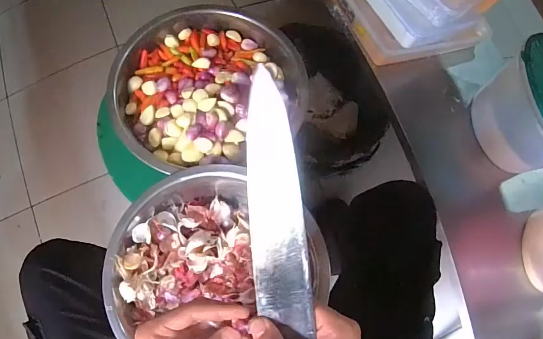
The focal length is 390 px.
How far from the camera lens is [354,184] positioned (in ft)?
3.94

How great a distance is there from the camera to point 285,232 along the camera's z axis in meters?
0.30

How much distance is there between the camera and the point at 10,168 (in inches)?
40.48

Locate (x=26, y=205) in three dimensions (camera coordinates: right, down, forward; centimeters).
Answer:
(-73.1, 8.1, 101.0)

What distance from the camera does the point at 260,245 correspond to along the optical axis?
0.30 m

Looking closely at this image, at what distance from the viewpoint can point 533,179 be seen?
2.702ft

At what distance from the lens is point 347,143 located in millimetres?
995

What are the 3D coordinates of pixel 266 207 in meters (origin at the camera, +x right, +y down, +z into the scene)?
(-0.004, 0.029, 0.294)

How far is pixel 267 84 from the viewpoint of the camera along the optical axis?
10.60 inches

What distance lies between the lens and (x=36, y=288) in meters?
0.50

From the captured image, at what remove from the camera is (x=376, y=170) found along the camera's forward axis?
49.17 inches

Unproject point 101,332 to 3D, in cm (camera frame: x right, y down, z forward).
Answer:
(-23.8, 22.6, 48.0)
